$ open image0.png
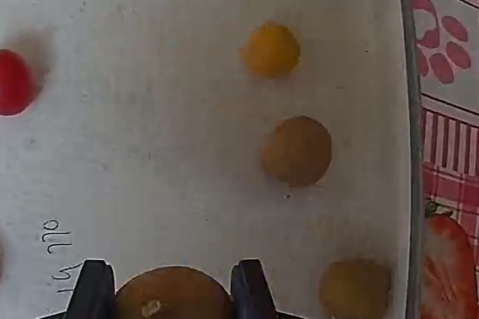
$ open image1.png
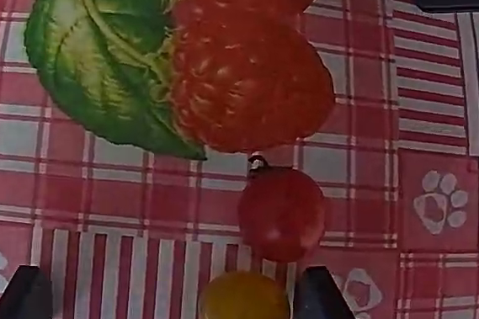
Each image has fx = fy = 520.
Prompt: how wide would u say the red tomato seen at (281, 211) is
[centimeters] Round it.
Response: 2

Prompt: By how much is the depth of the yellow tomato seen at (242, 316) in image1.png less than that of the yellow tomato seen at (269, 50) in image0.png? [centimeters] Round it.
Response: 8

